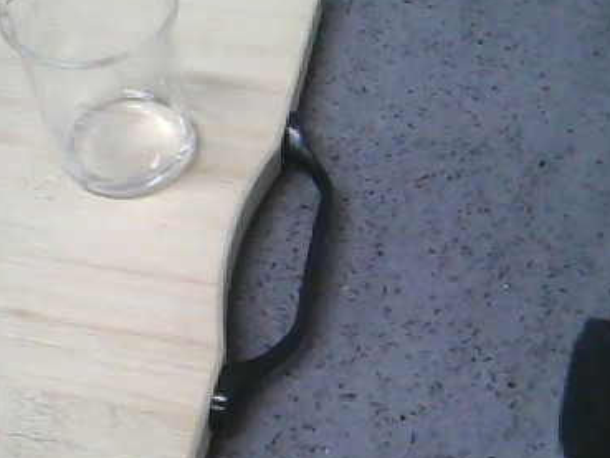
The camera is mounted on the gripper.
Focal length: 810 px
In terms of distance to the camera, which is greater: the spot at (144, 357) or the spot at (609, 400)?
spot at (144, 357)
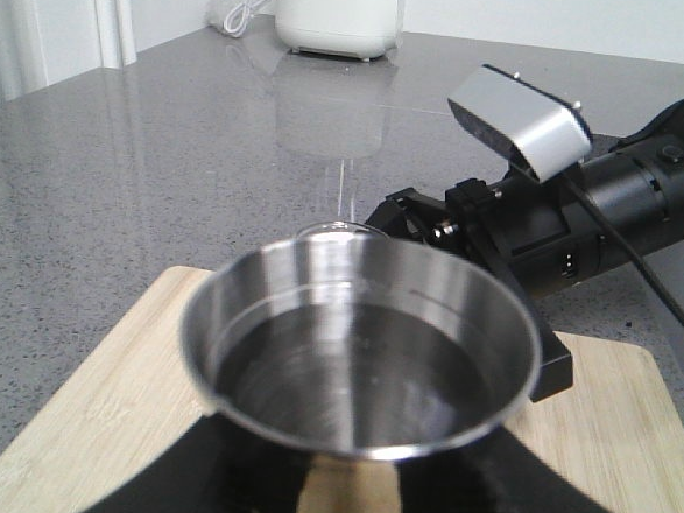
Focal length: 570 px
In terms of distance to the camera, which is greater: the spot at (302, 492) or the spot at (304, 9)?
spot at (304, 9)
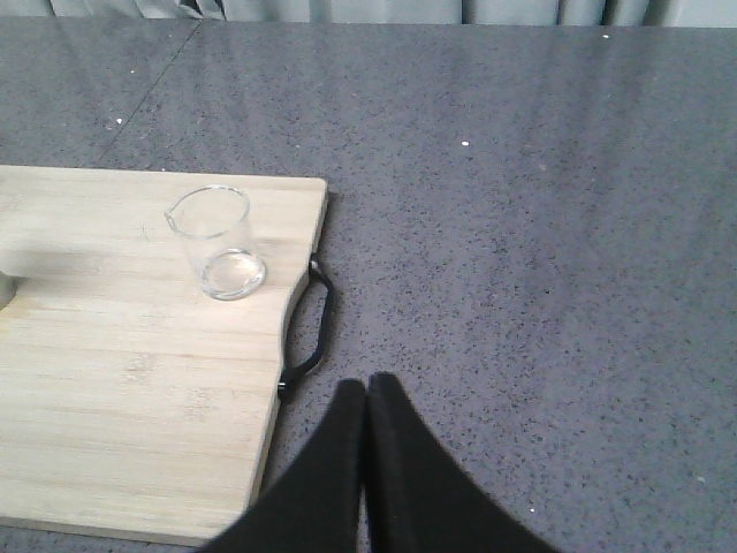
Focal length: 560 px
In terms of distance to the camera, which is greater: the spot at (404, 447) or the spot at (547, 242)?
spot at (547, 242)
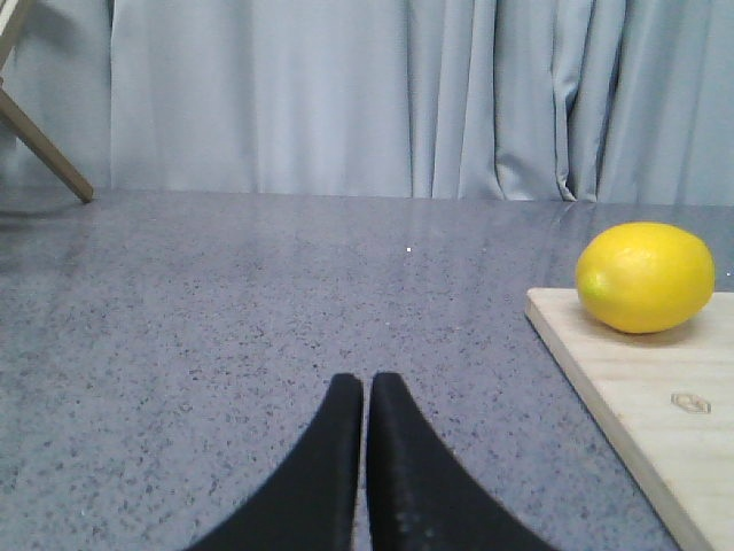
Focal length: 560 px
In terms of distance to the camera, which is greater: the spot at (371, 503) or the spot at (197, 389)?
spot at (197, 389)
